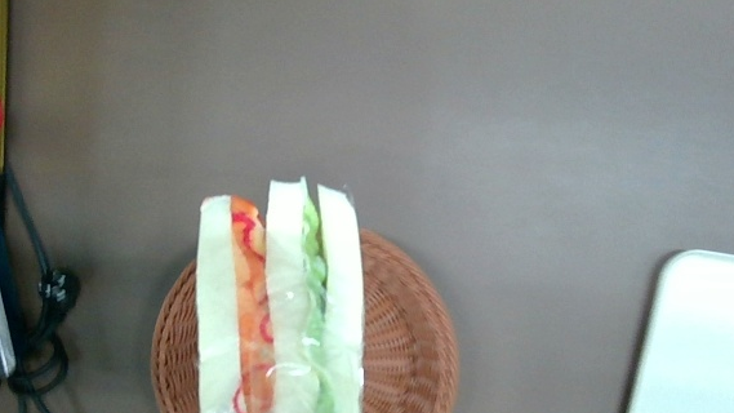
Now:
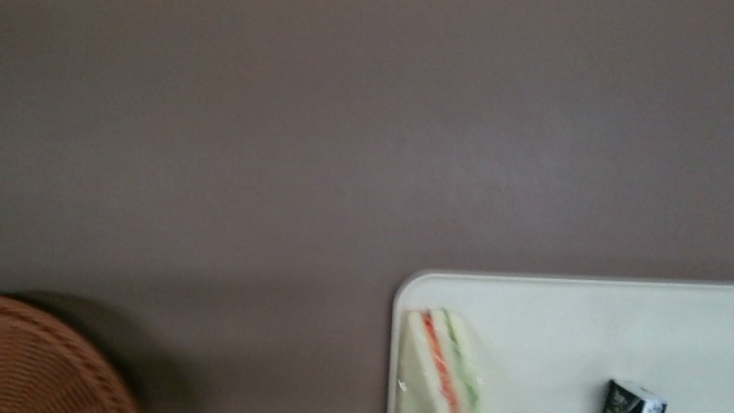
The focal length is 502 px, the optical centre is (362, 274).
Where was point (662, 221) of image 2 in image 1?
out of view
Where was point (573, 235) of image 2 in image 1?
out of view
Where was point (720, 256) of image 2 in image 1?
out of view
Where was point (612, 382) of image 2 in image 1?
out of view
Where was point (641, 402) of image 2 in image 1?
out of view
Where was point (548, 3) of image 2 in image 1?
out of view
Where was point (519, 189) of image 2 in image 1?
out of view
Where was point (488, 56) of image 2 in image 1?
out of view
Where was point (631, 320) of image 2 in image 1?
out of view
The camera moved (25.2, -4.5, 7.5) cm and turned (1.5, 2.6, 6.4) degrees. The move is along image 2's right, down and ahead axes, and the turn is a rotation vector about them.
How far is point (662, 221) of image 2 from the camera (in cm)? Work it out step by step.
In image 1: out of view, so can't triangulate
Depth by eye ≈ 45.5 cm
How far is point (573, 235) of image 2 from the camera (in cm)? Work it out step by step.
In image 1: out of view, so can't triangulate
Depth by eye ≈ 45.4 cm
